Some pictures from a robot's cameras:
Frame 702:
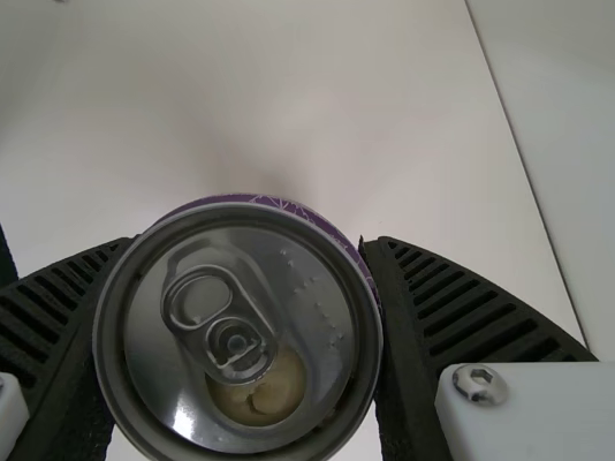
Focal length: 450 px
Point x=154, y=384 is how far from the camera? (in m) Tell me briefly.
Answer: Around 0.084 m.
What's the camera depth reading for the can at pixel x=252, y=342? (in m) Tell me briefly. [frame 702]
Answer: Around 0.083 m.
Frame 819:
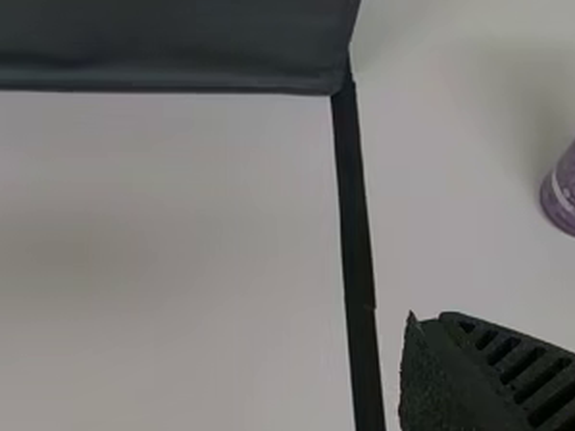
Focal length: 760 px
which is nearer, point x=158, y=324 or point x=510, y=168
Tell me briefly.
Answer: Closer: point x=158, y=324
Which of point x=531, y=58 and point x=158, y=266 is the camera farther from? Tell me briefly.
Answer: Point x=531, y=58 is further away.
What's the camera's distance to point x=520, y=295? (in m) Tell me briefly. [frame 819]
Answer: Estimated at 0.495 m.
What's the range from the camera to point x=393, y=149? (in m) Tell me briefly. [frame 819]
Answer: The camera is 0.542 m from point x=393, y=149.
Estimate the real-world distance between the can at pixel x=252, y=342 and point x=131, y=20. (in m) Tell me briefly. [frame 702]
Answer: It comes to 0.234 m.
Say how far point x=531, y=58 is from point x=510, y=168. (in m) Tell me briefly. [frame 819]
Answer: About 0.103 m, straight-line.
